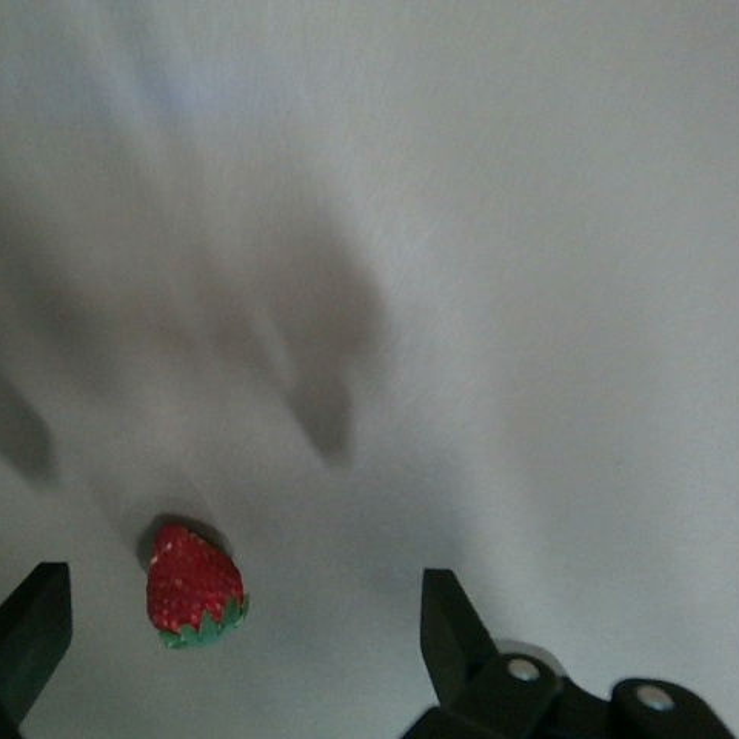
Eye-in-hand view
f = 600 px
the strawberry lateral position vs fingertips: 15 mm to the left
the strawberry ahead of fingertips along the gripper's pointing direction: 7 mm
